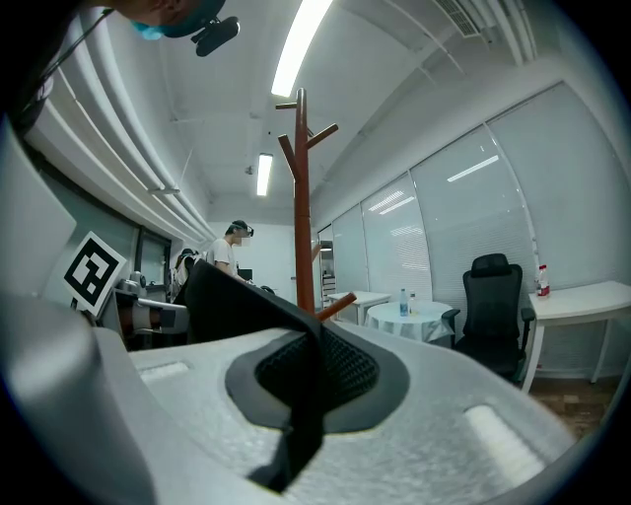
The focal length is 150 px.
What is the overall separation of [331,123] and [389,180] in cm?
136.6

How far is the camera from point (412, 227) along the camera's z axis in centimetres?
176.3

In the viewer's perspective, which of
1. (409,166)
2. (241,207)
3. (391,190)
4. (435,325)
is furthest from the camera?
(241,207)

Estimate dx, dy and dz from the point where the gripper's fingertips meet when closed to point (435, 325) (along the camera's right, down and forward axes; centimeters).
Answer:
(87.0, 51.6, 75.2)

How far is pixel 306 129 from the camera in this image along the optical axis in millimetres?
340

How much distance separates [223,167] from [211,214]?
147.2cm

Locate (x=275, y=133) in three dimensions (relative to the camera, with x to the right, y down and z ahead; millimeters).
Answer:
(-739, -2002, 2150)

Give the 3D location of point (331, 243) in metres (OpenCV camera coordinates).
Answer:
(0.402, -0.175, 4.379)

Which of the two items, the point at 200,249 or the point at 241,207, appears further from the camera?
the point at 241,207

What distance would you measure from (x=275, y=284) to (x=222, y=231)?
2048mm

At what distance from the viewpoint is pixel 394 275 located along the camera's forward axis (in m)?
1.991

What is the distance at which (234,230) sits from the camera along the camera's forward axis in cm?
143.2

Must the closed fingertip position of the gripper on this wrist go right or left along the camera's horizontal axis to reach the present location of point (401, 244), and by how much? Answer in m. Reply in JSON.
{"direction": "right", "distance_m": 1.172}

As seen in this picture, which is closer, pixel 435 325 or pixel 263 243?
pixel 435 325

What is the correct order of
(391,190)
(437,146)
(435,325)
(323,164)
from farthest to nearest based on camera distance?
(323,164)
(391,190)
(437,146)
(435,325)

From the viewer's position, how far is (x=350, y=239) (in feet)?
10.032

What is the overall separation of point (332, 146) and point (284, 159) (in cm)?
103.2

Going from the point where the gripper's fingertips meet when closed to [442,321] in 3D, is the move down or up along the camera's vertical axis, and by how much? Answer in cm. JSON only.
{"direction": "down", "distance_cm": 48.2}

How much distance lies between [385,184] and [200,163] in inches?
142.26

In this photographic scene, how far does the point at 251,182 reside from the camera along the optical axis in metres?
3.352

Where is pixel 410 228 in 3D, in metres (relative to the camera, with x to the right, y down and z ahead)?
(1.231, -0.276, 1.789)

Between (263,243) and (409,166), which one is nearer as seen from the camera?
(409,166)

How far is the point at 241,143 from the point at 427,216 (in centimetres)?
319.0

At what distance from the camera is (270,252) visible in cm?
403.0

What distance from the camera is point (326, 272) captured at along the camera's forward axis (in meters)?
4.643

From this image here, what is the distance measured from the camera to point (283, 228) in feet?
14.167

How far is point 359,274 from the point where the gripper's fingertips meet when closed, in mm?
2782
